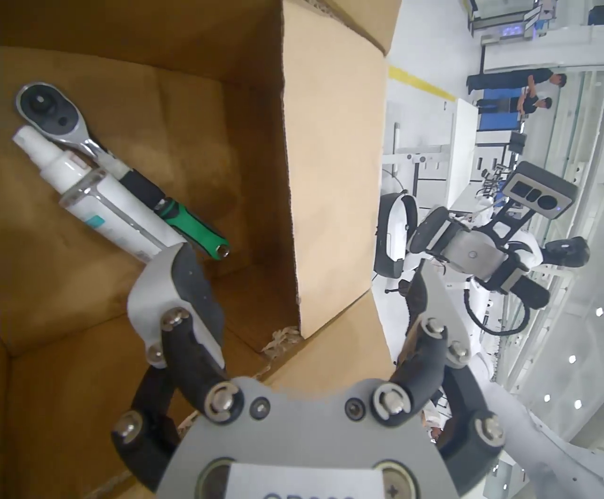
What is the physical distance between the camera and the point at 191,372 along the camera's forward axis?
0.063 metres

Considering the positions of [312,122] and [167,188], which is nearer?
[312,122]

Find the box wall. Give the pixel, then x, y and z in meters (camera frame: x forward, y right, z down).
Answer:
(330, 166), at (0.158, 0.016, -0.058)

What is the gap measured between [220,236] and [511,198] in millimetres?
338

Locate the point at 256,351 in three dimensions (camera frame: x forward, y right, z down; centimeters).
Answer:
(16.6, -3.8, 7.6)

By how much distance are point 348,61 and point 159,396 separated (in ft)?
0.687

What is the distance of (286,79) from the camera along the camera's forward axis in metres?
0.119

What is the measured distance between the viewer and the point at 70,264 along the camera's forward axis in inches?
6.79

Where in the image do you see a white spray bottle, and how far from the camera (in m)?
(108, 208), 0.157 m

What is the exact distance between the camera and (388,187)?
7.087ft

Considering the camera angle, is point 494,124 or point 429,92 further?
point 494,124

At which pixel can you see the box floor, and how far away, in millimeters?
(61, 283), 170 millimeters

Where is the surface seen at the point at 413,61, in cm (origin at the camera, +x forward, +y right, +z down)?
(212.6, 103.7, -186.5)

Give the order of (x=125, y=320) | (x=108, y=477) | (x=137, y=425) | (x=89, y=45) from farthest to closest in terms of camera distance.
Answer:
(x=125, y=320) > (x=89, y=45) > (x=108, y=477) > (x=137, y=425)

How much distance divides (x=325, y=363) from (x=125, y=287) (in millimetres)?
198

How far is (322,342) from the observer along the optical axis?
184 millimetres

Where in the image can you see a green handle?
(192,228)

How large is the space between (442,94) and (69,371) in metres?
4.041

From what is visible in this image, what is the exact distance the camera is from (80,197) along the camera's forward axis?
0.477ft

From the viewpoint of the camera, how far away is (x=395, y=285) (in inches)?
112.73

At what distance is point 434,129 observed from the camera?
2.925 meters
